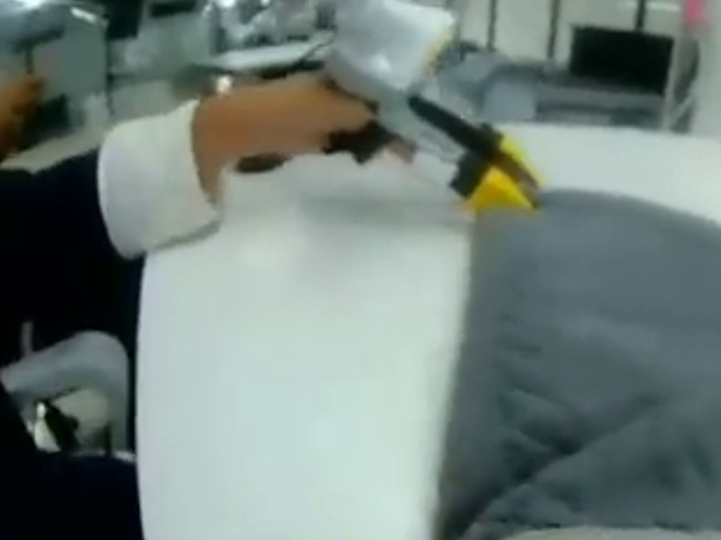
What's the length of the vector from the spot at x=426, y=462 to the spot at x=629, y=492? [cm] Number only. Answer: 8.2
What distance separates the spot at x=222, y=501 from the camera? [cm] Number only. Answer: 15.8
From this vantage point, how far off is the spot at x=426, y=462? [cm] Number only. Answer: 17.4
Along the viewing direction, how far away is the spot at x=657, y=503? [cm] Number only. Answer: 10.3
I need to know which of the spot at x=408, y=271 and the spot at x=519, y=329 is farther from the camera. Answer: spot at x=408, y=271
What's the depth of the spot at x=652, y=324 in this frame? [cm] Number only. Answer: 19.2
